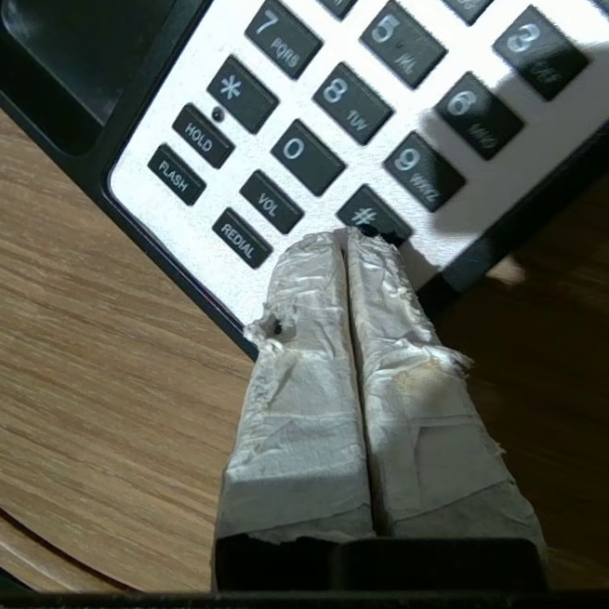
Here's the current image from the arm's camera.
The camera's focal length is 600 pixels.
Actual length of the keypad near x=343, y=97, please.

1.4 cm

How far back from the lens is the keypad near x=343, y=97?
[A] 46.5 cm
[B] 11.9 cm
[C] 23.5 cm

B

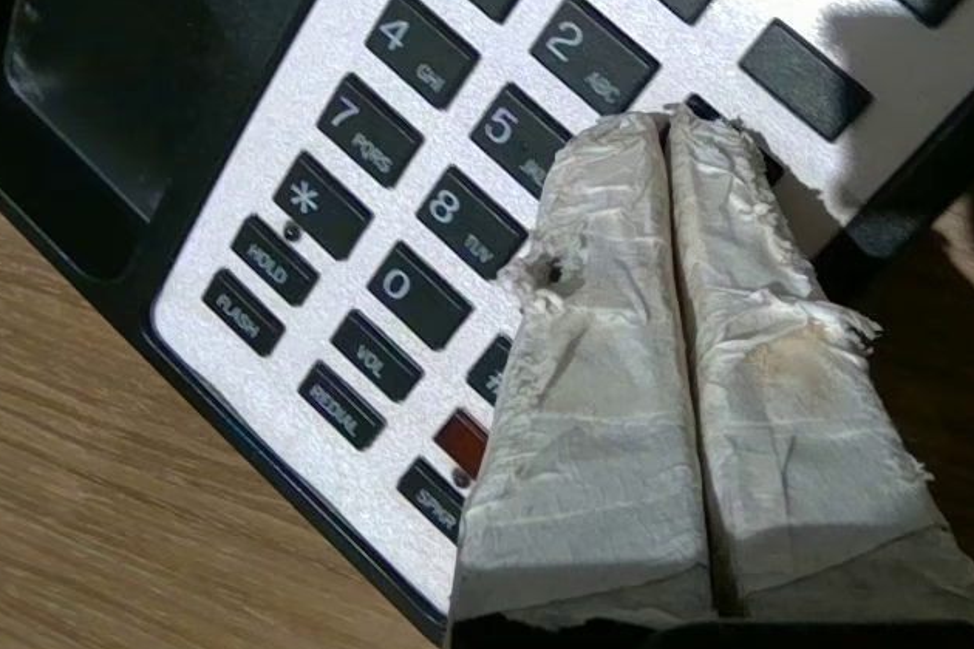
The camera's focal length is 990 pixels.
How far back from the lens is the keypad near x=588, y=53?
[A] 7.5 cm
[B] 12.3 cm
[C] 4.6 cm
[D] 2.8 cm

B

